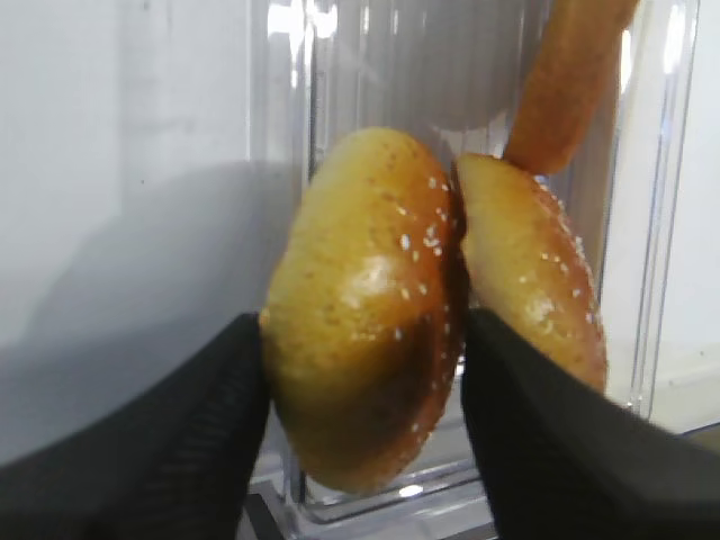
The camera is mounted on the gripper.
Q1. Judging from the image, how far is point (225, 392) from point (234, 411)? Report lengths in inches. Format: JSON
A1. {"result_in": 0.3}

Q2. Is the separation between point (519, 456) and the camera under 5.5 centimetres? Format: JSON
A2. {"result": false}

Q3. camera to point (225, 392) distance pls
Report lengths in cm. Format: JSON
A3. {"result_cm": 8.8}

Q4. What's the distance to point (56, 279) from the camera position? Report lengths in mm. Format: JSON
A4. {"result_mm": 152}

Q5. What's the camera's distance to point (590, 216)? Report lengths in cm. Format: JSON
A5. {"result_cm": 21.4}

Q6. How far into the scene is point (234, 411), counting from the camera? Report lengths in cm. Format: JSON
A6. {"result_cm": 9.4}

